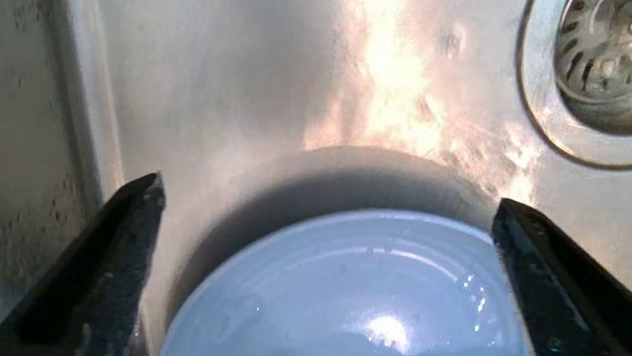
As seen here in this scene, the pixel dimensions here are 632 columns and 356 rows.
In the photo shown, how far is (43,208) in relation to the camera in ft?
0.567

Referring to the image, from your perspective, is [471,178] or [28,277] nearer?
[28,277]

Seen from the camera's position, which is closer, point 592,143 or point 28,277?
point 28,277

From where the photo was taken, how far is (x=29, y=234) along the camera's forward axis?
0.536 ft

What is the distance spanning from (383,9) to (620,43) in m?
0.098

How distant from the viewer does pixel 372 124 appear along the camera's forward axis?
0.221 m

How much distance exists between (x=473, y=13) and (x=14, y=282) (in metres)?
0.190

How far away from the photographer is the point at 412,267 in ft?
0.783

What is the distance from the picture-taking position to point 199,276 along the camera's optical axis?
9.12 inches

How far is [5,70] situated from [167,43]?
0.201 feet

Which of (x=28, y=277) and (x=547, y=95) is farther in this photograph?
(x=547, y=95)

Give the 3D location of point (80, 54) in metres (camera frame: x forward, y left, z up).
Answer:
(0.192, 0.089, 0.046)

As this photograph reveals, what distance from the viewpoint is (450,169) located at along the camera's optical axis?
23.1cm

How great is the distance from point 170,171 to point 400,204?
102 mm

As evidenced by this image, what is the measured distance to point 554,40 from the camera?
0.706 feet

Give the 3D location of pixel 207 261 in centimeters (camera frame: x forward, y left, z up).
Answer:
(23.0, 5.0, -3.8)

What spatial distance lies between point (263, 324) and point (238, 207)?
0.060m

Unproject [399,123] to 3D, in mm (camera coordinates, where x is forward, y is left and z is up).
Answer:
(222, -35, 22)

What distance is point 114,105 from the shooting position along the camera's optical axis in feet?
0.666

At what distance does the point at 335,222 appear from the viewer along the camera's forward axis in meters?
0.216

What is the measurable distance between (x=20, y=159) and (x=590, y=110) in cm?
22.4
